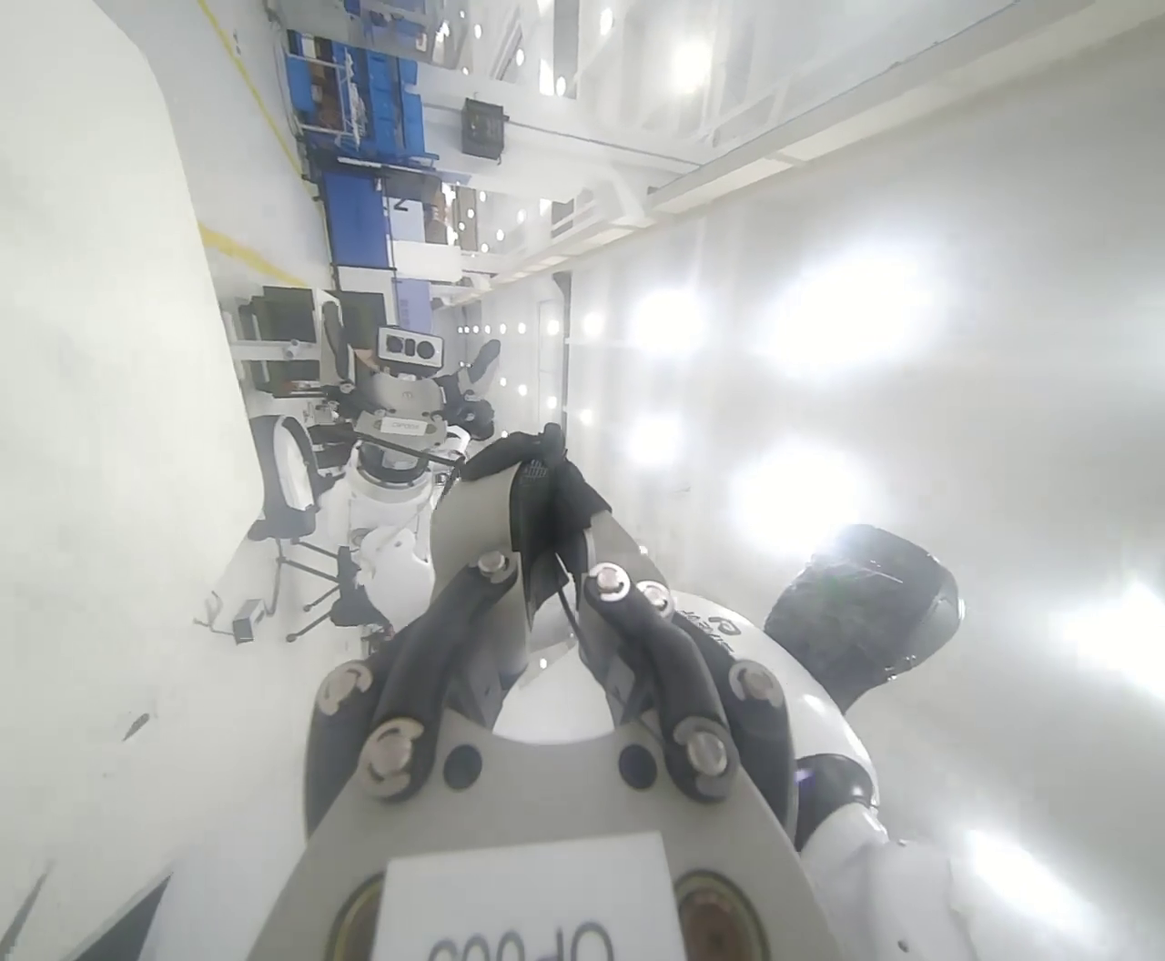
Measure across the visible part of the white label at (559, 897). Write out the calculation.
True size ≈ 3.4 cm
Edge pixels: (382, 897), (673, 897)
Size in the image = 673 − 382 = 291 px
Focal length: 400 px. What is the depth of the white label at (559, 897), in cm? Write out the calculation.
Distance = focal length × true size ÷ size in the image = 400 × 3.4 ÷ 291 = 4.7 cm
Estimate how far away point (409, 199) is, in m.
5.36
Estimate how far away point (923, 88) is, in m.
2.62
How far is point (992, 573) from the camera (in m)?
2.74
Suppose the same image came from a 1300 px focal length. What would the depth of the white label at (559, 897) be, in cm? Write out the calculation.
Distance = focal length × true size ÷ size in the image = 1300 × 3.4 ÷ 291 = 15.2 cm
